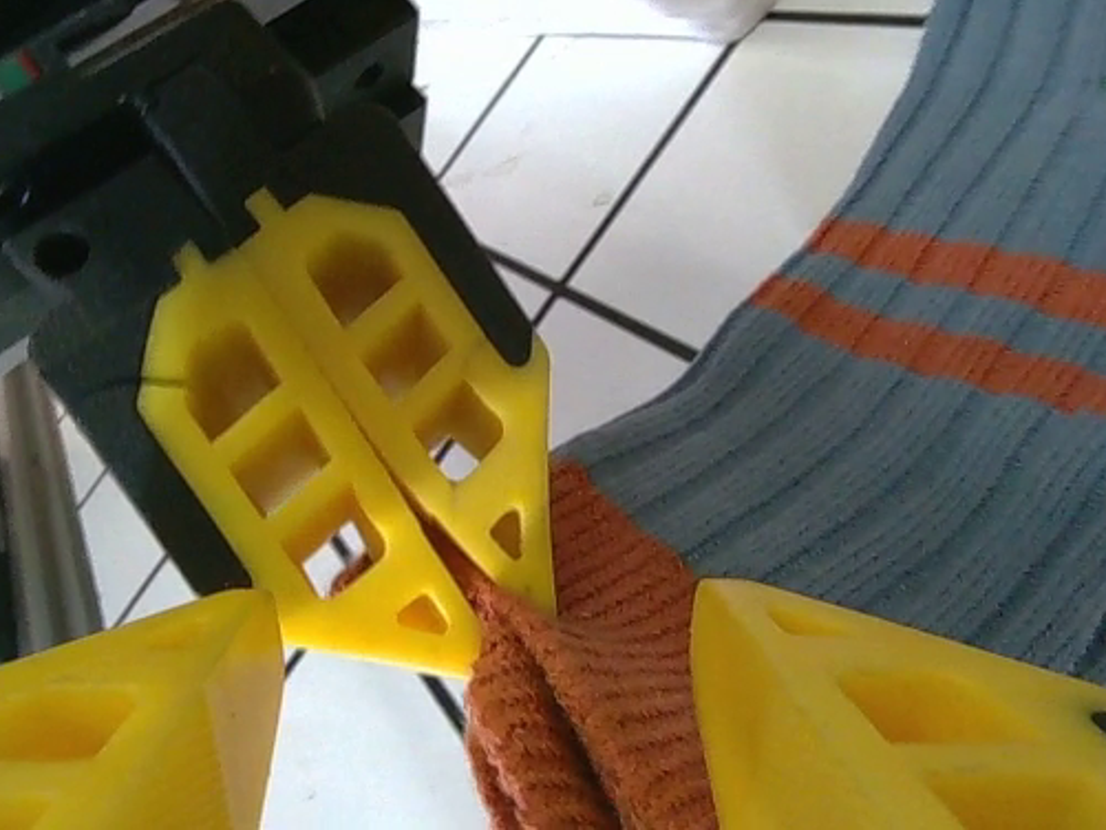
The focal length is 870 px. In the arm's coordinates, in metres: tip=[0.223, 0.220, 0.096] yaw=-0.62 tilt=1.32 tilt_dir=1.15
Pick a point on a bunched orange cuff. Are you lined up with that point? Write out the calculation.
Bunched orange cuff: pixel (608, 656)
Where the gripper would land, going straight down: (552, 669)
Gap right in the picture ≈ 0.003 m
Gap up in the picture ≈ 0.003 m
Picture right, in the arm's axes = (cos(yaw), sin(yaw)) = (cos(-0.62), sin(-0.62)) = (0.814, -0.581)
Picture up, in the arm's axes = (-sin(yaw), cos(yaw)) = (0.581, 0.814)
Move = gap right × picture right + gap up × picture up = 0.003 × (0.814, -0.581) + 0.003 × (0.581, 0.814) = (0.004, 0.001) m
Goal = tip + move = (0.223, 0.220) + (0.004, 0.001) = (0.227, 0.221) m
Distance to move = √(0.004² + 0.001²) = 0.004 m
Lined up (within 0.02 m)? 0.004 < 0.02, so yes
